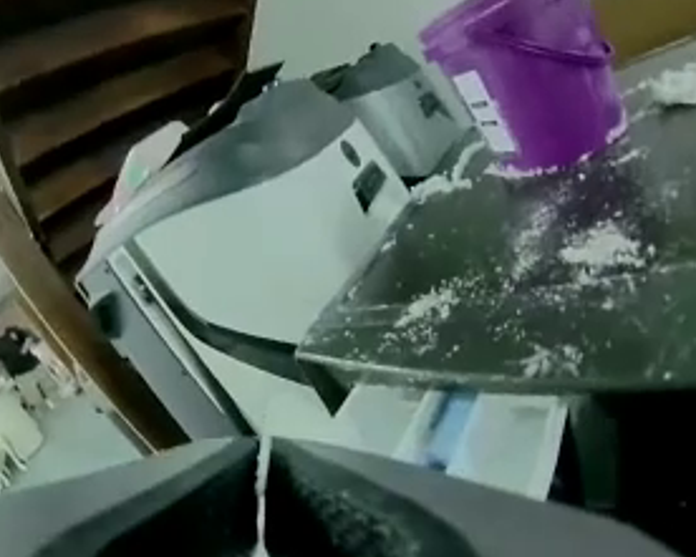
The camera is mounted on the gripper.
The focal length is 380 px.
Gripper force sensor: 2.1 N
> please estimate depth for the purple detergent bucket @ (525, 69)
Tell me briefly.
28.2 centimeters.
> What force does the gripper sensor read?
The gripper force sensor reads 2.1 N.
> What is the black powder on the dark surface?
The powder is white, not black; its type isn't clear.
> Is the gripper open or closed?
The gripper looks closed, with its two jaws meeting in the middle.
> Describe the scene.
A tilted view shows a dark surface with white powder scattered over it and a purple container standing near its far edge. Beside it are pale, grey-topped machines, with an open drawer-like compartment below the surface. Dark brown slats or steps rise at the upper left, and part of another area is visible at the far left.
> Okay, pixel (18, 245) versus pixel (180, 132): which one's closer to the camera? Answer in a sentence.
That would be pixel (180, 132).
> dist pixel (445, 104) to pixel (31, 459)? Answer in a sentence.
I'd say 445.0 centimeters.
> how far away is pixel (445, 104) from the camera in this shot
Tell me briefly.
Roughly 127.3 centimeters from the viewpoint.
